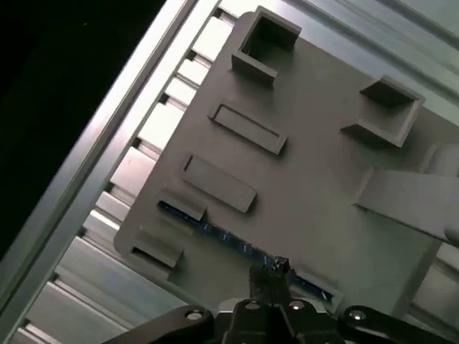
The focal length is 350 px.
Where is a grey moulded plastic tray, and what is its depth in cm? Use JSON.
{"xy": [258, 177], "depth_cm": 26.0}
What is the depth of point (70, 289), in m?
0.261
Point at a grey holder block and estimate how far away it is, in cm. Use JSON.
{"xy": [389, 101], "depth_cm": 24.8}
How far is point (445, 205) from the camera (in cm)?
14.4
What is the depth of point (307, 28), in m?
0.271
